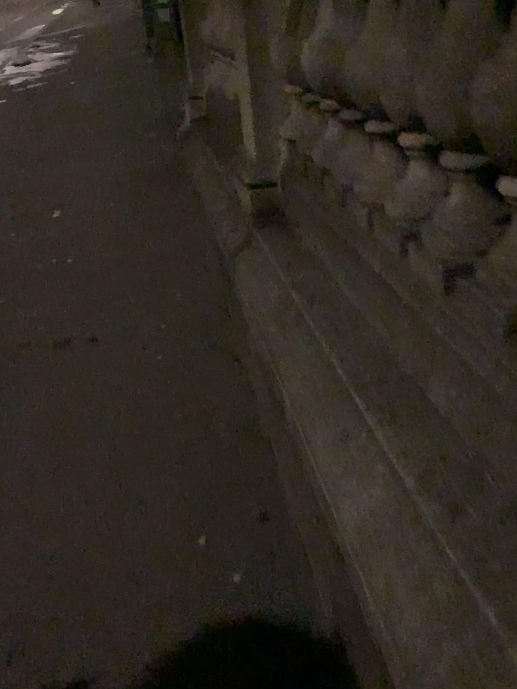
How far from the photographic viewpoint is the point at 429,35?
1.46 meters

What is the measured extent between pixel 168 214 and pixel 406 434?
349 centimetres

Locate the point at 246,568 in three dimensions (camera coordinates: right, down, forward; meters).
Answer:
(-0.03, 0.55, 1.94)

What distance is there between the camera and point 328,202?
229 centimetres

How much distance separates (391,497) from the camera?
1.30 m

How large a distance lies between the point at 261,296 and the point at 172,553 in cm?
85

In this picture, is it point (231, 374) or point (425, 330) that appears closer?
point (425, 330)

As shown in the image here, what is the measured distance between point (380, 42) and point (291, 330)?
2.41 feet

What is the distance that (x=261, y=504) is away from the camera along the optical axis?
2.16m

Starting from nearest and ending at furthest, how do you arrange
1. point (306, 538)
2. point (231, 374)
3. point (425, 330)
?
1. point (425, 330)
2. point (306, 538)
3. point (231, 374)

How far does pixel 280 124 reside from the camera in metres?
2.73

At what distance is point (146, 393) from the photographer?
9.17 feet

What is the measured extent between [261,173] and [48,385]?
1.10 metres

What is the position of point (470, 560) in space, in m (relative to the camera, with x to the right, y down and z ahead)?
(0.29, 0.29, 1.05)

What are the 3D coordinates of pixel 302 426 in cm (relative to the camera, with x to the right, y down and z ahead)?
(10, 18, 177)

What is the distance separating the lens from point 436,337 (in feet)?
4.71

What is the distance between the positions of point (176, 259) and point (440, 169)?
8.36 feet

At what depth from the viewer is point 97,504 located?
2.25m

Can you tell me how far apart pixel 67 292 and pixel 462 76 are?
9.39ft

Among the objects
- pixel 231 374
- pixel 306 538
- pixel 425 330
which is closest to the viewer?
pixel 425 330

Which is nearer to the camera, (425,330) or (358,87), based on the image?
(425,330)

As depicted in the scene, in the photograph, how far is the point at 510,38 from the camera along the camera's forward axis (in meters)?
1.18
